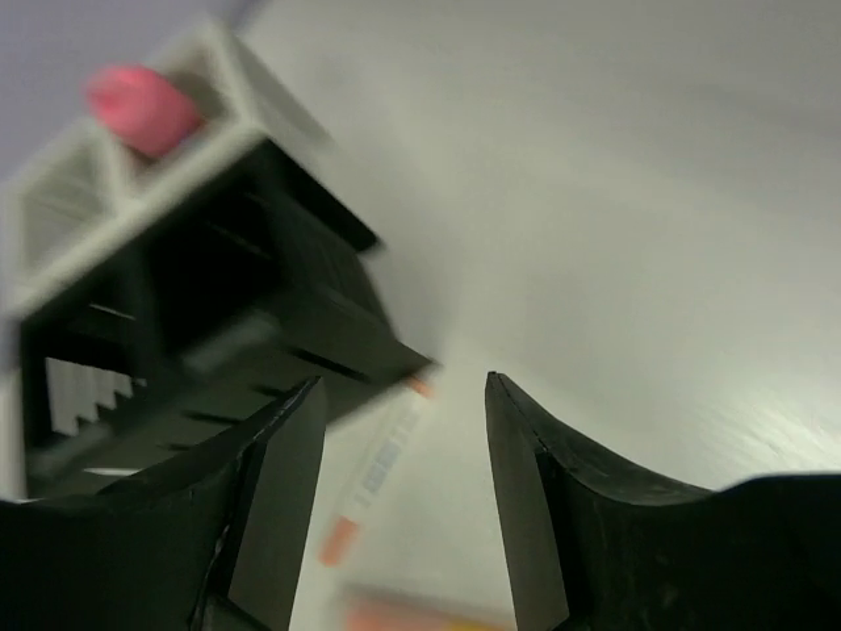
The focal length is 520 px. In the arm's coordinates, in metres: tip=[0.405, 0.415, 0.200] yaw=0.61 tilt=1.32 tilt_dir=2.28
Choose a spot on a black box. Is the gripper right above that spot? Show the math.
Black box: at (237, 329)
Where the gripper would land: (530, 469)
Gap right in the image: about -0.087 m
Gap up in the image: about 0.043 m
Image right, in the arm's axes = (cos(yaw), sin(yaw)) = (cos(0.61), sin(0.61)) = (0.820, 0.573)
Image up, in the arm's axes = (-sin(yaw), cos(yaw)) = (-0.573, 0.820)
Move = gap right * image right + gap up * image up = -0.087 * (0.820, 0.573) + 0.043 * (-0.573, 0.820) = (-0.096, -0.015) m
New position = tip + move = (0.405, 0.415) + (-0.096, -0.015) = (0.309, 0.400) m
Distance to move = sqrt((-0.096)^2 + (-0.015)^2) = 0.097 m
Lined up (within 0.02 m)? 0.097 >= 0.02, so no
